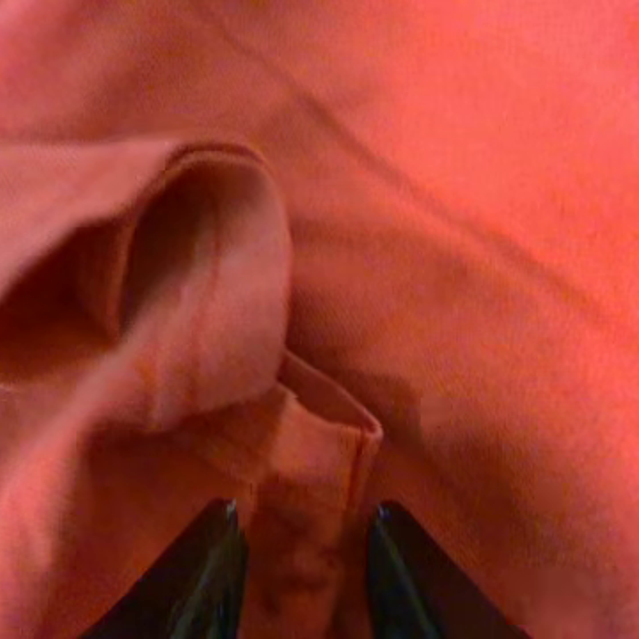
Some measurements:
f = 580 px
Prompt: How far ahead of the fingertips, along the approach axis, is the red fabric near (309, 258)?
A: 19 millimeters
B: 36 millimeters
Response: B

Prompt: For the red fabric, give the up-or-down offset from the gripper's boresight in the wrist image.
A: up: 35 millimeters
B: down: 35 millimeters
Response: A

